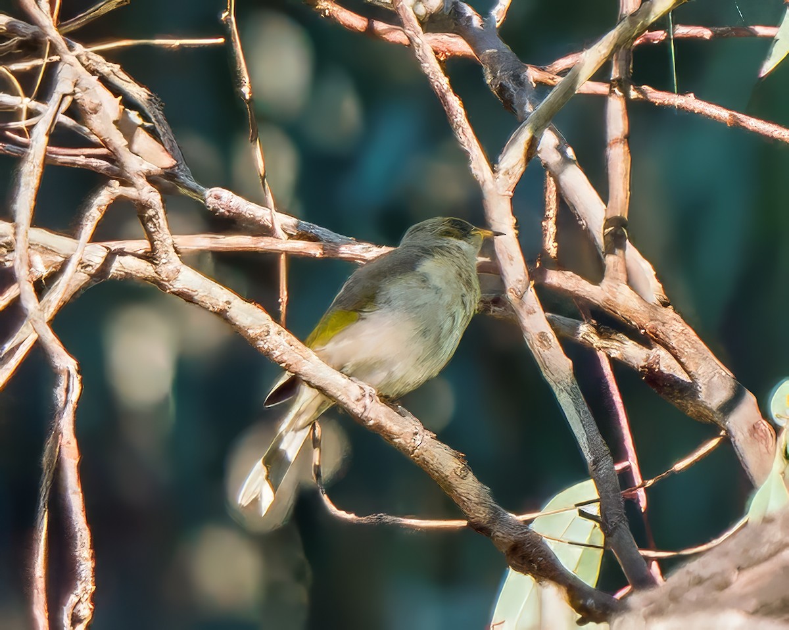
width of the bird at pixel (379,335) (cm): 4.6
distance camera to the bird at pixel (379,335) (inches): 15.6
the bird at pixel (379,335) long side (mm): 135
